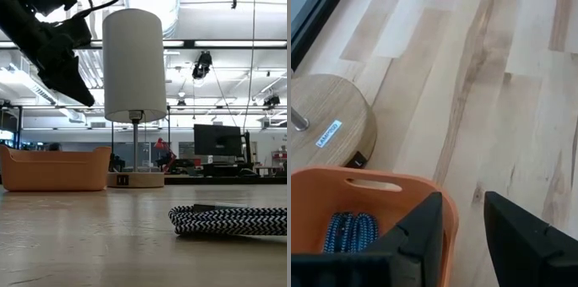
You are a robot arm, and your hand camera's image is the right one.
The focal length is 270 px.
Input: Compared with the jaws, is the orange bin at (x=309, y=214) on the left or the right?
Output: left
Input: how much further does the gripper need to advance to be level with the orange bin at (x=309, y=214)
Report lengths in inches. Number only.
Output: 4.4
